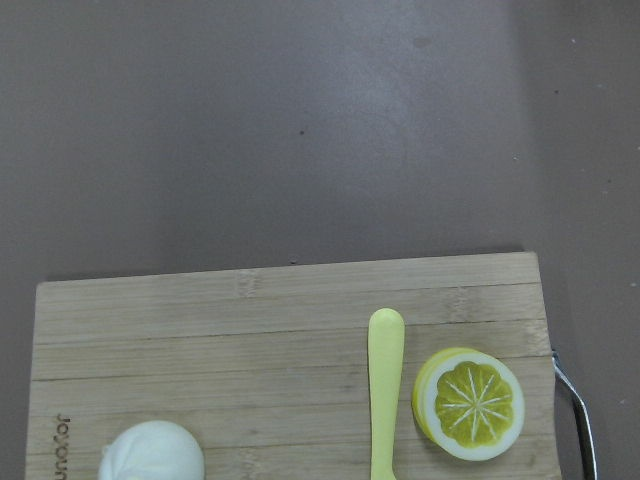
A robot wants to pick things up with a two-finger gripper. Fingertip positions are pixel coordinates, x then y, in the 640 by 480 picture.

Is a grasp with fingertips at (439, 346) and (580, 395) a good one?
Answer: No

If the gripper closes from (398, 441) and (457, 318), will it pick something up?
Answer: No

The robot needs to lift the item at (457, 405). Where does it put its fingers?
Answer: [[431, 462], [495, 339]]

